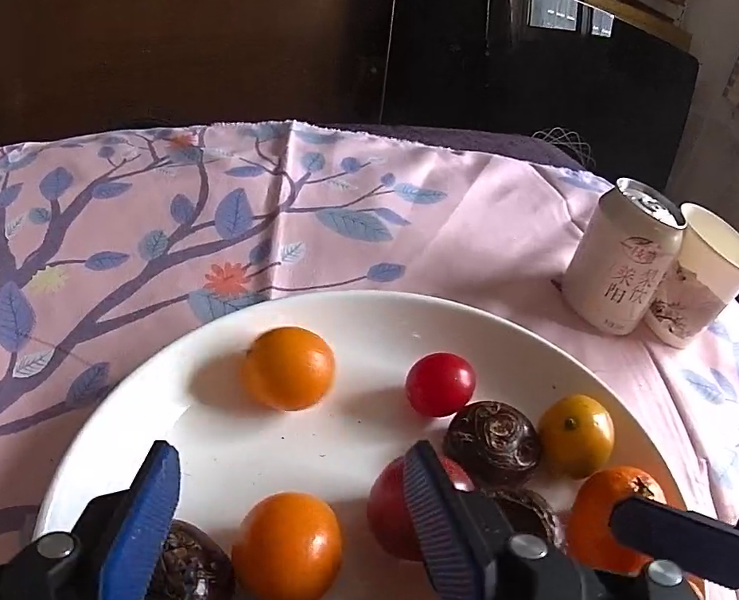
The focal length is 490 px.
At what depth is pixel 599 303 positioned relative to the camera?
0.296 meters

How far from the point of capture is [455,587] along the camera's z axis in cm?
7.9

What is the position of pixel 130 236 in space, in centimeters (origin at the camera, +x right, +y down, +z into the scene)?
(-14.9, -4.2, 28.0)

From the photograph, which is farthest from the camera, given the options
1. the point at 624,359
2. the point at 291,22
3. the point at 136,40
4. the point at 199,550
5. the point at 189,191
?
the point at 291,22

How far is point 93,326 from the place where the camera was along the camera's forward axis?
8.90 inches

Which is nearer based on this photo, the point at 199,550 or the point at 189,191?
the point at 199,550

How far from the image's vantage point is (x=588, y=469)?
186 mm

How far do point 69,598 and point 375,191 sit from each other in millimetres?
341

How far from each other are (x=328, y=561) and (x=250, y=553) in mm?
24

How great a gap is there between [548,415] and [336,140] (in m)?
0.315

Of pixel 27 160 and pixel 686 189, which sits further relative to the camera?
pixel 686 189

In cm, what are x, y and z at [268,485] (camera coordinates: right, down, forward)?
(-3.8, 7.2, 17.7)

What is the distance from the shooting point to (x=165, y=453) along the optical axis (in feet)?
0.339

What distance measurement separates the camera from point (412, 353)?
23.2 centimetres

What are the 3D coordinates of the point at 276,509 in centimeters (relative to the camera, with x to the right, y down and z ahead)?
(-2.8, 6.5, 14.1)

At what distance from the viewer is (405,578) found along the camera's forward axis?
0.161 m

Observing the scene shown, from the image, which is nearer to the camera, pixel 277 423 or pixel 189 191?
pixel 277 423

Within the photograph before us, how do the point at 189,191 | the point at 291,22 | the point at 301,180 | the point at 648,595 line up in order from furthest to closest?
the point at 291,22 > the point at 301,180 > the point at 189,191 > the point at 648,595

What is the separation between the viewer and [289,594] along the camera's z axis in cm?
12.8

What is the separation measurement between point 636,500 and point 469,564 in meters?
0.087

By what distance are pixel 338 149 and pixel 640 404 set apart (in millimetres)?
307

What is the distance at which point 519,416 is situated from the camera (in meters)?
0.201

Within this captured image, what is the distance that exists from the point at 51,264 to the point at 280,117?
2.617 ft
